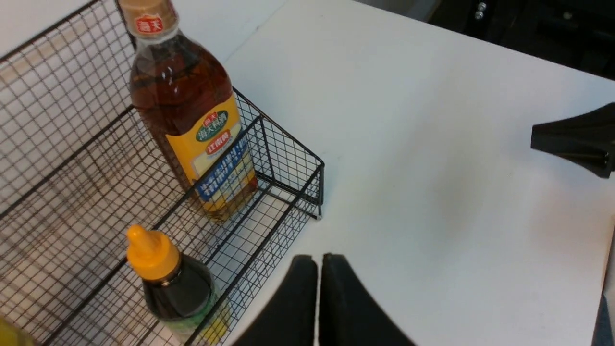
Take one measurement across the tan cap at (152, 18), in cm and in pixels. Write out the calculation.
Physical size ~ 3.5 cm
Edges: (125, 18), (178, 18)
Size in pixels = 178 - 125 = 53 px
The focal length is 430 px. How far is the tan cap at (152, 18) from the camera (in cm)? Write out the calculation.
Distance = focal length * physical size / size in pixels = 430 * 3.5 / 53 = 28.4 cm
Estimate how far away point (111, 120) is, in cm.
52.5
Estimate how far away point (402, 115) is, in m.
0.654
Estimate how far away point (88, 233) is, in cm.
53.3
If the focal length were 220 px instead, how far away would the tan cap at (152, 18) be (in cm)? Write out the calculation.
Distance = focal length * physical size / size in pixels = 220 * 3.5 / 53 = 14.5 cm
